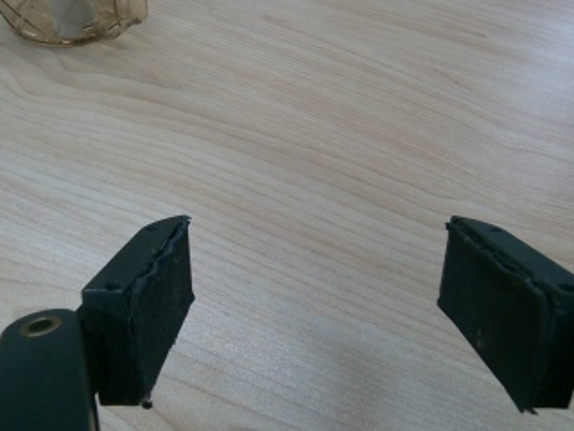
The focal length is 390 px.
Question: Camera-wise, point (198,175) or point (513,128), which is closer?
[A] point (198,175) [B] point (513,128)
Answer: [A]

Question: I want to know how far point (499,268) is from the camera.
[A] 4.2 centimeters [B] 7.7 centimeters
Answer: [B]

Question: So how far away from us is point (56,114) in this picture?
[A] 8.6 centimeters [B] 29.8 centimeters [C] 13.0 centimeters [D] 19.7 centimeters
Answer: [D]

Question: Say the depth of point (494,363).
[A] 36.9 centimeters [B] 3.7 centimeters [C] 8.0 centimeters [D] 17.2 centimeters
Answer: [C]

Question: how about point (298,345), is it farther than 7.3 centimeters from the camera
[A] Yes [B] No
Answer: [A]

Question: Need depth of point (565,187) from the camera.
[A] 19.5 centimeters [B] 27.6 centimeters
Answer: [A]

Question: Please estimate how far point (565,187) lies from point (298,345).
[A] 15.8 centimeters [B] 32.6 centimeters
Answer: [A]

